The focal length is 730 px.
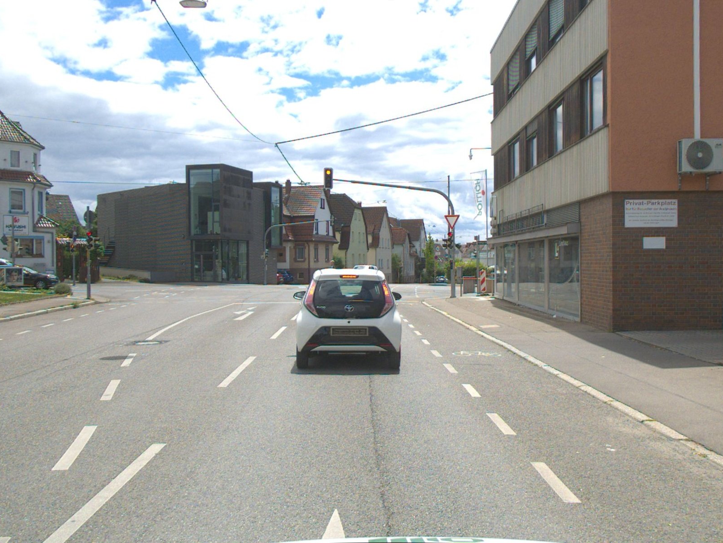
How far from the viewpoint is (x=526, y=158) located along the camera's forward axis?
1012 inches

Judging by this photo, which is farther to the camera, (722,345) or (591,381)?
(722,345)

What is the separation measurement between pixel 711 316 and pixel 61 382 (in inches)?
527

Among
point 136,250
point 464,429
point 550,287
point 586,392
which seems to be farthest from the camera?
point 136,250

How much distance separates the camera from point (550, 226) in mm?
22069

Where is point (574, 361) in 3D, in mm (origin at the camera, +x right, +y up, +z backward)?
(3537, -1421, -11992)

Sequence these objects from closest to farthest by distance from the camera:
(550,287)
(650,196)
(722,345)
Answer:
(722,345)
(650,196)
(550,287)

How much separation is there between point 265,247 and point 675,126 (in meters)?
55.0

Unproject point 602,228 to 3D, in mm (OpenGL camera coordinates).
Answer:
(5686, 956, -17026)

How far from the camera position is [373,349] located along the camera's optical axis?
34.4 feet

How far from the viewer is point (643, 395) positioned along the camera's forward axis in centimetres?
881

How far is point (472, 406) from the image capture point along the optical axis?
822cm

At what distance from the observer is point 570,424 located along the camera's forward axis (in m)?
7.34

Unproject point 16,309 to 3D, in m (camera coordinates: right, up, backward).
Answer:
(-12.03, -1.26, -25.93)

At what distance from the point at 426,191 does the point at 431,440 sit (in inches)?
1217

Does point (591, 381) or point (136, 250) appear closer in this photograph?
point (591, 381)

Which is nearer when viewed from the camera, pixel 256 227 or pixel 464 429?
pixel 464 429

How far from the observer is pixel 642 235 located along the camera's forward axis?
16.1m

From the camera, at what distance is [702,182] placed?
15961mm

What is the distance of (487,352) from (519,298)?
14.0 meters

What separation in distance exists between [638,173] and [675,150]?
0.94m

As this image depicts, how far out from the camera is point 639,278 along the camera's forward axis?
1614 cm

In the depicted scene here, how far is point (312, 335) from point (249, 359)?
6.72 ft
